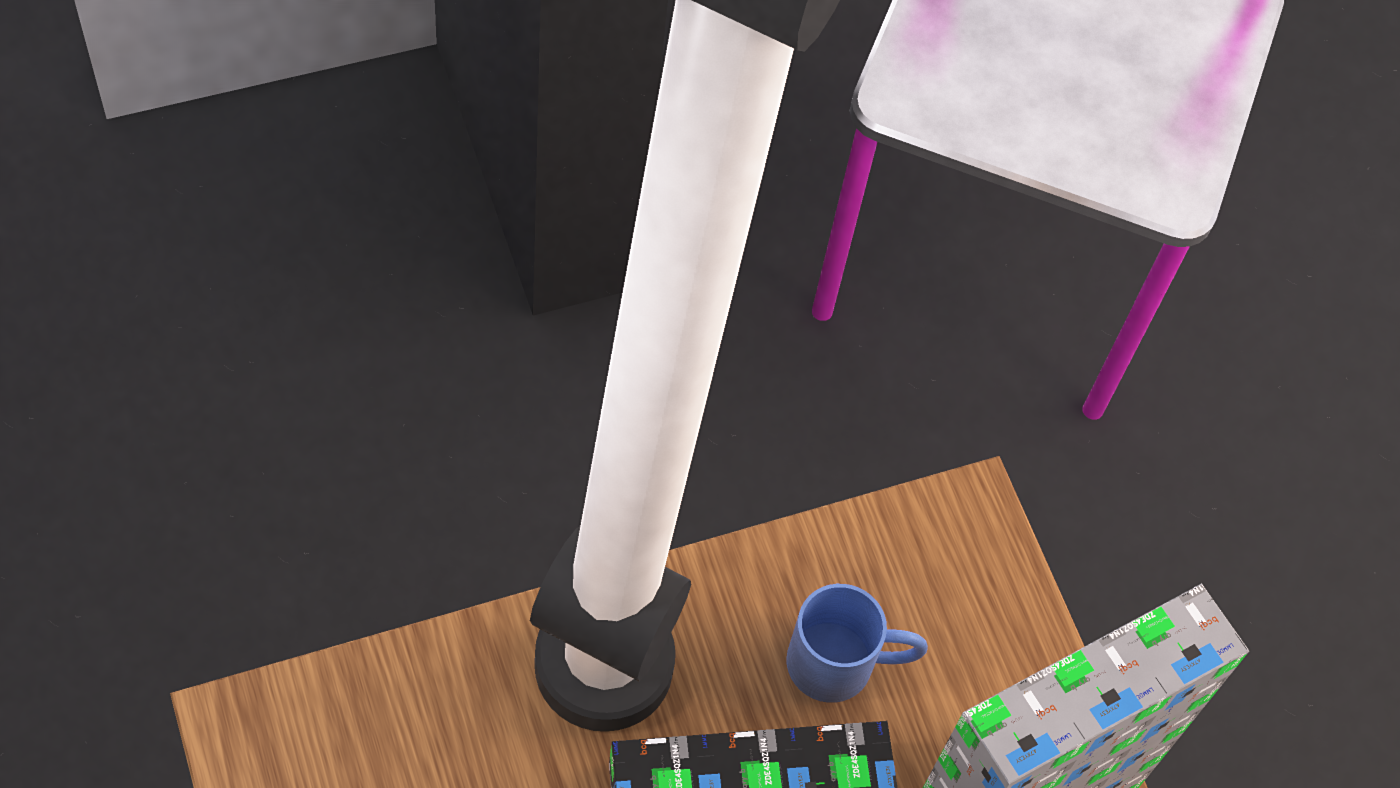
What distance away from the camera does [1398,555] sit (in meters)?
2.864

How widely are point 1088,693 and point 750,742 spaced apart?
31.3 cm

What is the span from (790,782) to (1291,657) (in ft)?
4.344

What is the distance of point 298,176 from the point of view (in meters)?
3.002

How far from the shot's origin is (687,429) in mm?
1389

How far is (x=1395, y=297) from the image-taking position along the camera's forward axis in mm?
3049

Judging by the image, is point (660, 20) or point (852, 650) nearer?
point (852, 650)

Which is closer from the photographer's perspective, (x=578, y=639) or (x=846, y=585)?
(x=578, y=639)

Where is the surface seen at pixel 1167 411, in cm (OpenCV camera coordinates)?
(61.8, 2.3, 293.7)

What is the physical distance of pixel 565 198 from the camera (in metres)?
2.699

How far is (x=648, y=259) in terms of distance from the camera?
125.0cm

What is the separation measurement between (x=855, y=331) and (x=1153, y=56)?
56.1 cm

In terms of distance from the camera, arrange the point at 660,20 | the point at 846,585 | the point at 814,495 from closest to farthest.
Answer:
the point at 846,585 → the point at 660,20 → the point at 814,495

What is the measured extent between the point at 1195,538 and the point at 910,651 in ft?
4.015

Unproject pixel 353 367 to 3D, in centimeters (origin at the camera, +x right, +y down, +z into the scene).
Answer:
(-44.8, -3.4, 287.3)

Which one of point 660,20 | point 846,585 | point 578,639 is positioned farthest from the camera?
point 660,20

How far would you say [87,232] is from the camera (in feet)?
9.632

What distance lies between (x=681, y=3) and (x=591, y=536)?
504mm

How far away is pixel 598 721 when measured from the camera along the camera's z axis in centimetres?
168.6

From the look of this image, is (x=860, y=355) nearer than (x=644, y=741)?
No

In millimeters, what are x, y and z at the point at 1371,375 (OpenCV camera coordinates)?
(903, -25, 2987)

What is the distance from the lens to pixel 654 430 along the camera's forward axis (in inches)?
54.15

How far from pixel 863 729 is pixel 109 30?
164.8 cm
